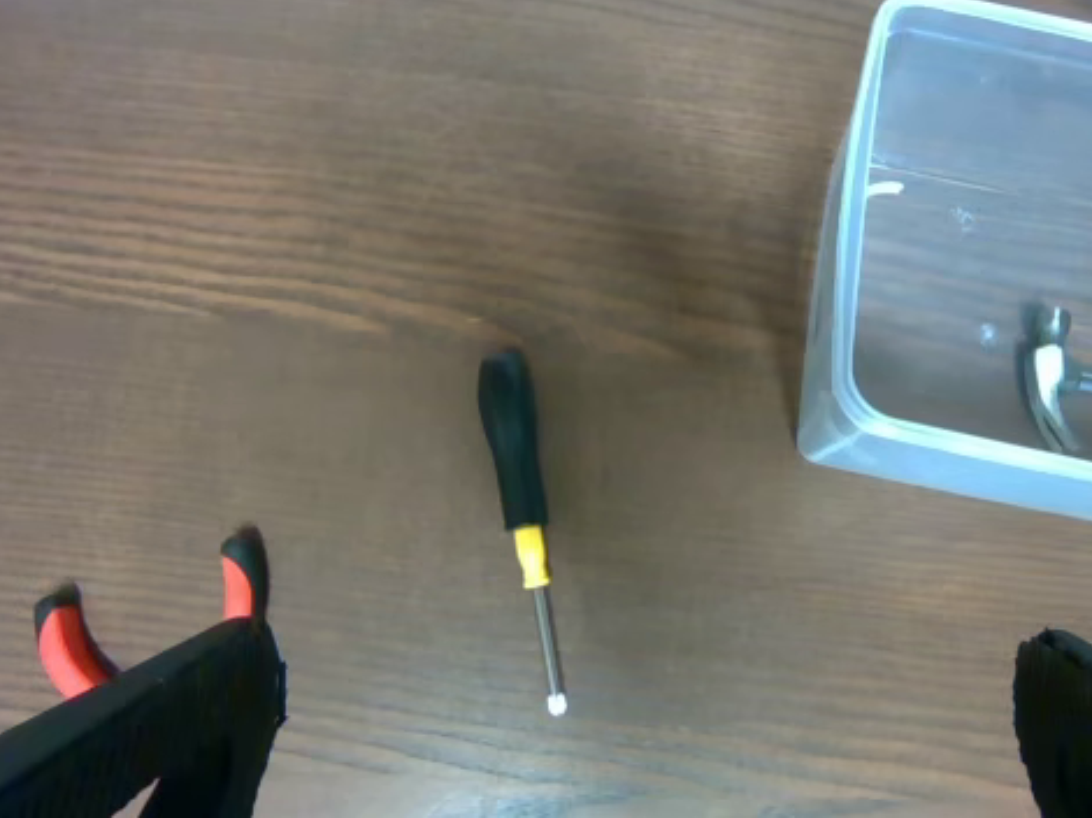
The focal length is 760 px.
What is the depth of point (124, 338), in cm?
33.2
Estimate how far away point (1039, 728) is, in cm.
9.0
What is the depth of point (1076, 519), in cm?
33.7
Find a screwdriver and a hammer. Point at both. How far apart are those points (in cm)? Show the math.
Screwdriver: at (509, 407), depth ≈ 32.2 cm
Hammer: at (1055, 377), depth ≈ 34.7 cm
Difference across the image ≈ 24.8 cm
Depth difference = 34.7 − 32.2 = 2.5 cm
Straight-line distance = √(difference across the image² + depth difference²) = √(24.8² + 2.5²) = 24.9 cm
